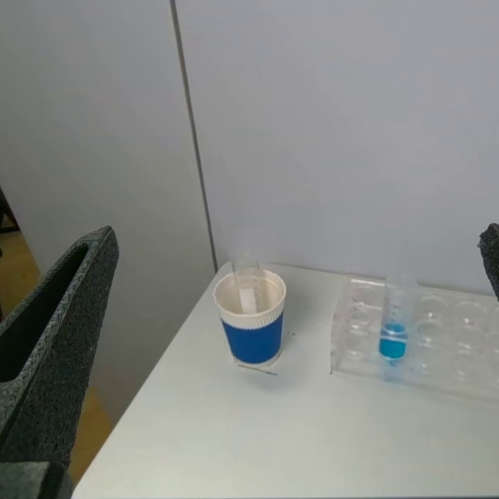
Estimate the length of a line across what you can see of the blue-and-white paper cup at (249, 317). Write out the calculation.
Real span ≈ 6.8 cm
Opposite edges: (220, 317), (282, 317)
Span in the image = 282 − 220 = 62 px
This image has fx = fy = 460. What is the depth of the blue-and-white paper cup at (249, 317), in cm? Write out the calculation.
Depth = focal length × real span ÷ span in the image = 460 × 6.8 ÷ 62 = 50.5 cm
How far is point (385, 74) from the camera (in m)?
0.491
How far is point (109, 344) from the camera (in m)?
1.050
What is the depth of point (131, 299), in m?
0.906
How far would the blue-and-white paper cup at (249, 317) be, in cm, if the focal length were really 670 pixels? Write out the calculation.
Depth = focal length × real span ÷ span in the image = 670 × 6.8 ÷ 62 = 73.5 cm
